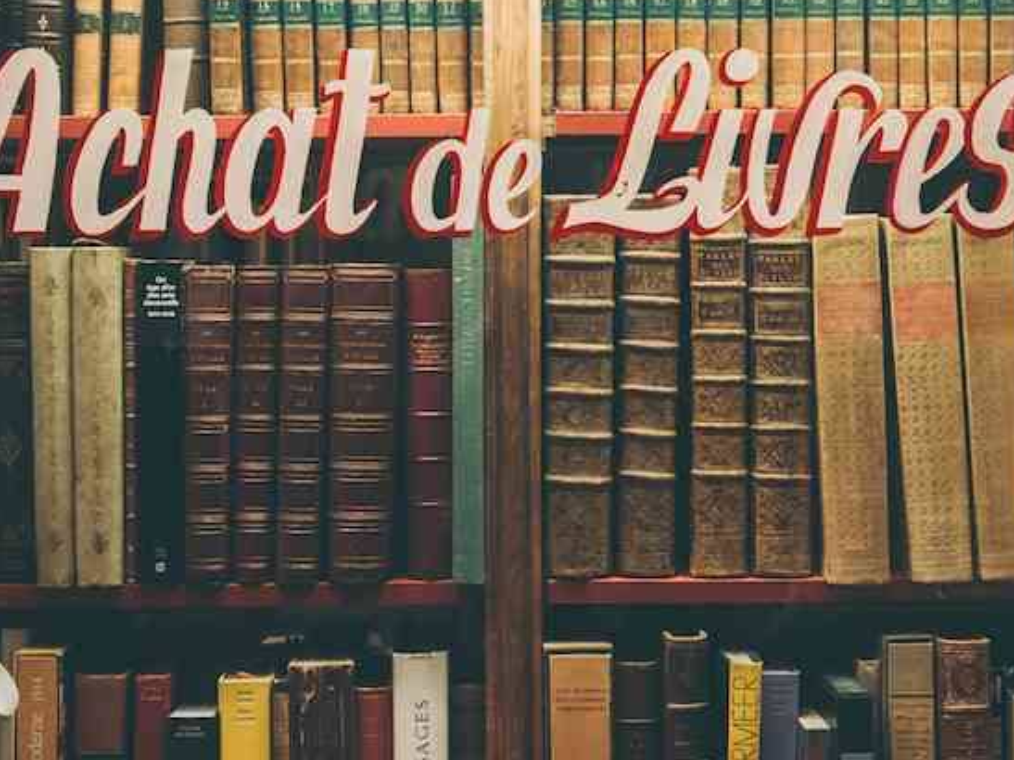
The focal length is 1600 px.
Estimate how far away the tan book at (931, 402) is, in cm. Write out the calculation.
Endpoints: (920, 230), (940, 581)
Physical size ≈ 35.1 cm
Apparent size = √((940 − 920)² + (581 − 230)²) = 352 px
Distance = focal length × physical size ÷ apparent size = 1600 × 35.1 ÷ 352 = 159.5 cm
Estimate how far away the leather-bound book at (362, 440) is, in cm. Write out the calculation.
Endpoints: (362, 264), (362, 577)
Physical size ≈ 31.1 cm
Apparent size = 577 − 264 = 313 px
Distance = focal length × physical size ÷ apparent size = 1600 × 31.1 ÷ 313 = 159.0 cm
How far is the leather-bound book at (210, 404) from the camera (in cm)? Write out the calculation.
Endpoints: (210, 264), (208, 581)
Physical size ≈ 31.2 cm
Apparent size = √((210 − 208)² + (581 − 264)²) = 317 px
Distance = focal length × physical size ÷ apparent size = 1600 × 31.2 ÷ 317 = 157.5 cm
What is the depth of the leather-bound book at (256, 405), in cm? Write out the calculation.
Endpoints: (258, 266), (250, 579)
Physical size ≈ 31.0 cm
Apparent size = √((258 − 250)² + (579 − 266)²) = 313 px
Distance = focal length × physical size ÷ apparent size = 1600 × 31.0 ÷ 313 = 158.5 cm
